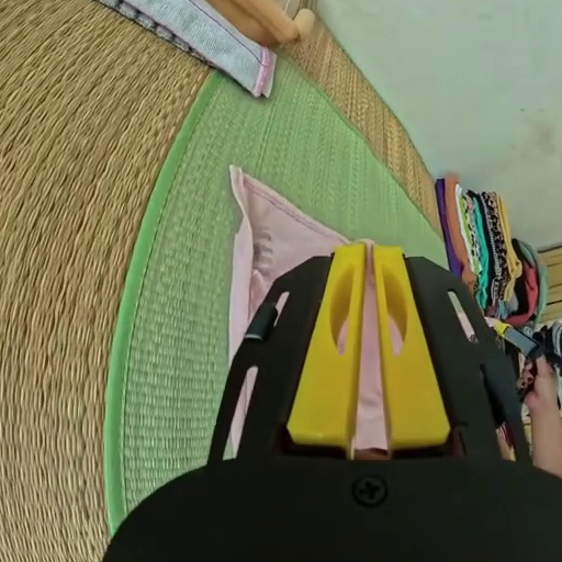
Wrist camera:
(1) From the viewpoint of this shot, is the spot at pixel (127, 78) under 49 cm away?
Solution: Yep.
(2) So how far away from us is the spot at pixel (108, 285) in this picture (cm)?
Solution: 26.5 cm.
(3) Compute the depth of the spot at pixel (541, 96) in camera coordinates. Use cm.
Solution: 74.3 cm.
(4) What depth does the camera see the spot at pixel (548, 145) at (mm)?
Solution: 957 mm.
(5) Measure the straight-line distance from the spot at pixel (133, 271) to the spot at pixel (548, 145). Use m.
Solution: 1.612 m.
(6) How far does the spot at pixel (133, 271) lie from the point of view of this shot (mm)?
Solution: 282 mm.
